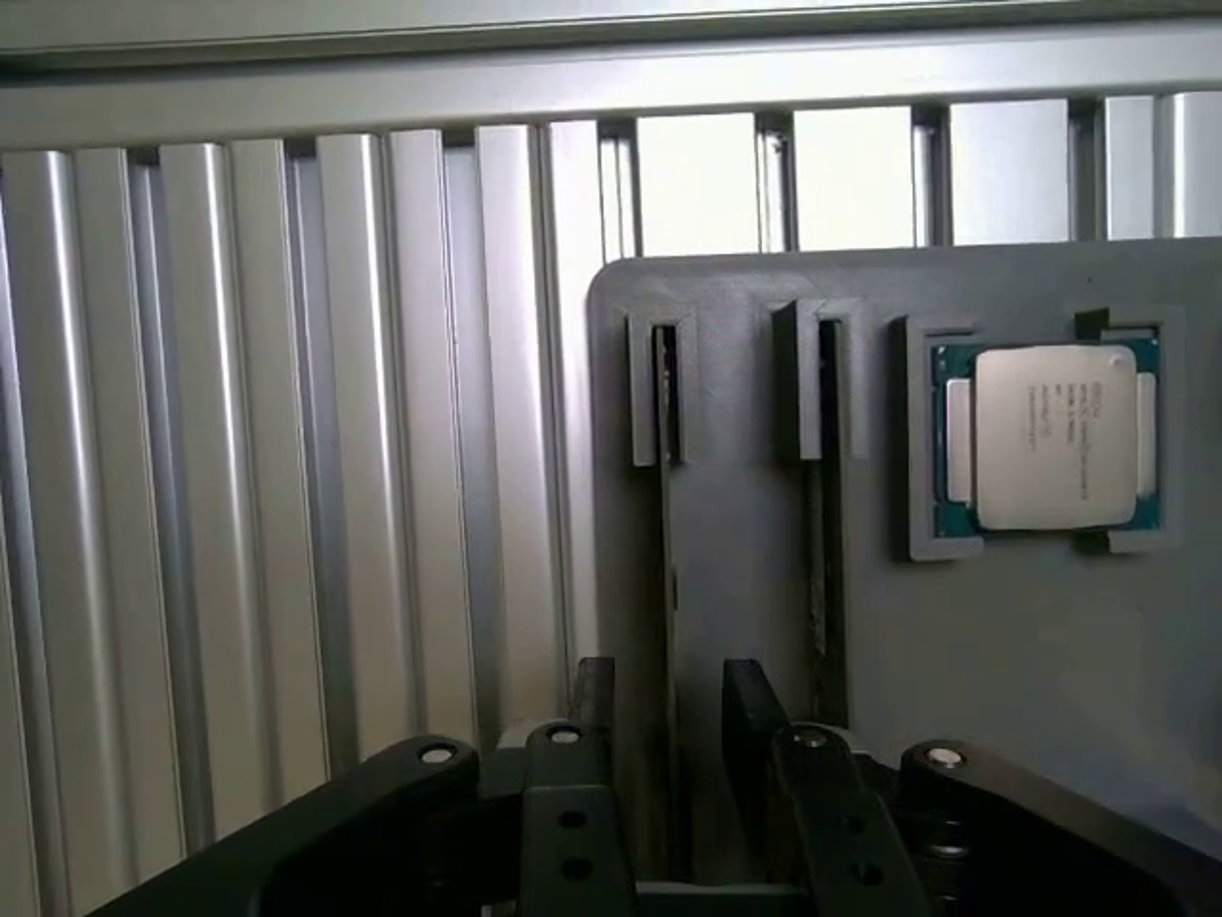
breadth of the processor chip - 4 cm
distance from camera to the processor chip - 17 cm
